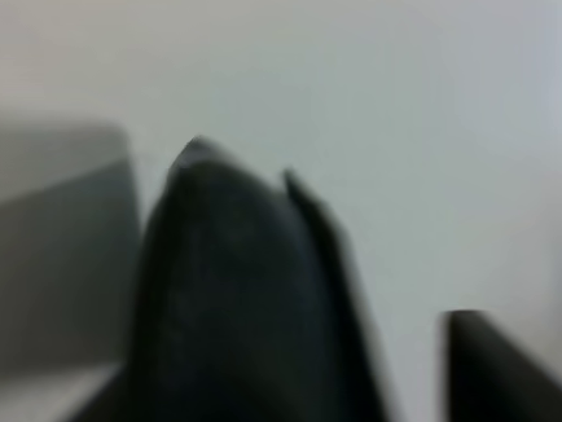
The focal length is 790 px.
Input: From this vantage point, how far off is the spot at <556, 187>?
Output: 47.8 centimetres
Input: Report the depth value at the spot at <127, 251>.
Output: 21.6 centimetres
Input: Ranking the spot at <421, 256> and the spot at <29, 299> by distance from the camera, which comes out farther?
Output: the spot at <421, 256>
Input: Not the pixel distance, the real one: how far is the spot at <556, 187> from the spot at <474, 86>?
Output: 12.7 centimetres
